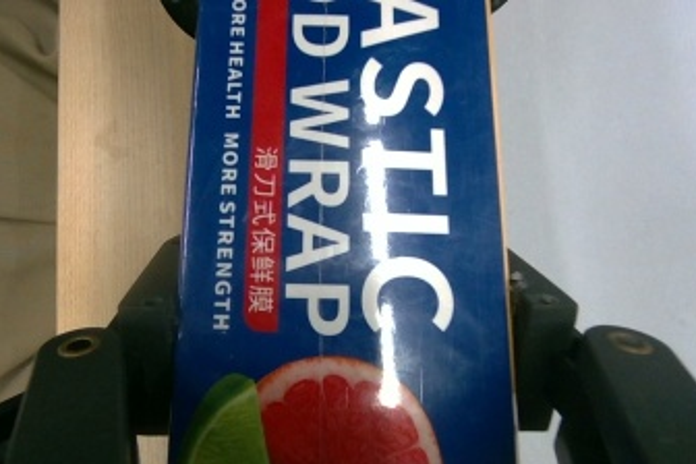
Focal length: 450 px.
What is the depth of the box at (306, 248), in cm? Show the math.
True size ≈ 5.3 cm
Opposite edges: (185, 248), (502, 248)
Apparent size = 502 - 185 = 317 px
Depth = focal length · true size / apparent size = 450 · 5.3 / 317 = 7.5 cm
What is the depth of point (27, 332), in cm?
20.5
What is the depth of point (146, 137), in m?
0.207
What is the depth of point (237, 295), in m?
0.075
